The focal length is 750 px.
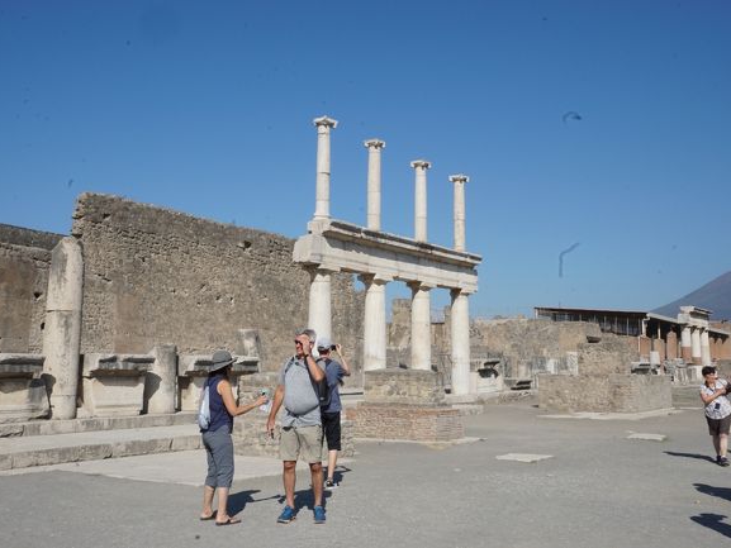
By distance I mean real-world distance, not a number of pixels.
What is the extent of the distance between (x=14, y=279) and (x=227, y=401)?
11.1m

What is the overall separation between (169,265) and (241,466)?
13.6 m

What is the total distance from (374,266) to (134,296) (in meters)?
6.51

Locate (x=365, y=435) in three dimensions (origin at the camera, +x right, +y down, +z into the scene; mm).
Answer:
(0, 2665, 12297)

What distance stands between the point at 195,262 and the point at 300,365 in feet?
55.3

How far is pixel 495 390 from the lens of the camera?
25.8 meters

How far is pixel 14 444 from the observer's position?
9.12m

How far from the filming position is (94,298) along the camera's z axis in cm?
1902

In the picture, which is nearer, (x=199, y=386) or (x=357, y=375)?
(x=199, y=386)

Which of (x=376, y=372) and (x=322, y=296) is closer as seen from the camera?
(x=376, y=372)

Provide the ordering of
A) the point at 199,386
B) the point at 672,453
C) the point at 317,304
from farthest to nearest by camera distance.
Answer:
the point at 317,304
the point at 199,386
the point at 672,453

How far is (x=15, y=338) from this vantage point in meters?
14.8

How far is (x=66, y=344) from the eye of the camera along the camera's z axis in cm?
1175

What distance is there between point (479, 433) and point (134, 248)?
11009 millimetres

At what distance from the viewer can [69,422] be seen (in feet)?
36.0

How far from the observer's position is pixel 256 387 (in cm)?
1045

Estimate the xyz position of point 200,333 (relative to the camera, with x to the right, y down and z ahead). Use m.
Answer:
(-4.91, 1.77, 22.28)

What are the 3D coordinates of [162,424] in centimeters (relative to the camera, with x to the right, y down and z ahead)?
(-337, 251, 1242)

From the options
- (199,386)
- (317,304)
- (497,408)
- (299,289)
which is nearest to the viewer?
(199,386)

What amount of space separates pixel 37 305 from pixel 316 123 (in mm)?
7560

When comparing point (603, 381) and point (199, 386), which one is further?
point (603, 381)

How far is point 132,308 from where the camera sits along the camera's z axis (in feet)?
65.6

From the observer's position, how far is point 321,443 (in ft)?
19.7
